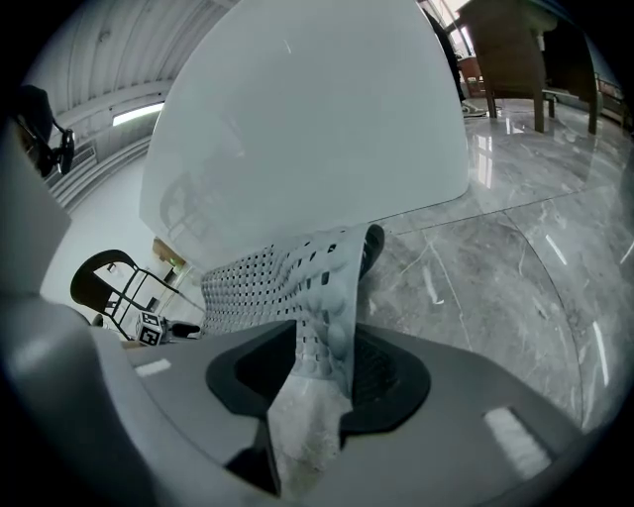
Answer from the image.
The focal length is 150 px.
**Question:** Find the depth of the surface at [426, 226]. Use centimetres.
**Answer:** Roughly 26.8 cm from the viewpoint.

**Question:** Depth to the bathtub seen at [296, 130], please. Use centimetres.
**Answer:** Roughly 23.5 cm.

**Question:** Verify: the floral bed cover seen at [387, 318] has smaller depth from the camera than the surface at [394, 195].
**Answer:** I don't see the floral bed cover anywhere in the frame.

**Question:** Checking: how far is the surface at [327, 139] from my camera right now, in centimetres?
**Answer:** Somewhere near 24.2 cm.

